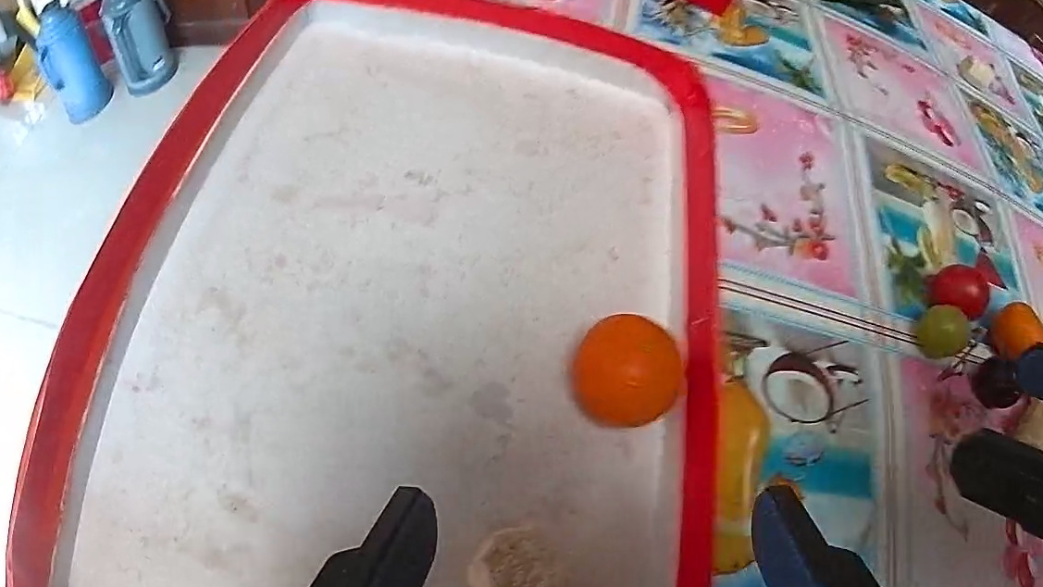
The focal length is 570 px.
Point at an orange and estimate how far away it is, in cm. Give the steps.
Pixel: (628, 362)
Opposite edges: (627, 314), (627, 427)
Size in pixels = 427 − 314 = 113 px
Real size ≈ 3.5 cm
Distance = focal length × real size / size in pixels = 570 × 3.5 / 113 = 17.7 cm
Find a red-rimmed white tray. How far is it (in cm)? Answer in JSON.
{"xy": [351, 275], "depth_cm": 18.2}
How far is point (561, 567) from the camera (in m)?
0.16
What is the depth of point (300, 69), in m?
0.21
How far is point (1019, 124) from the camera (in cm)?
40.6
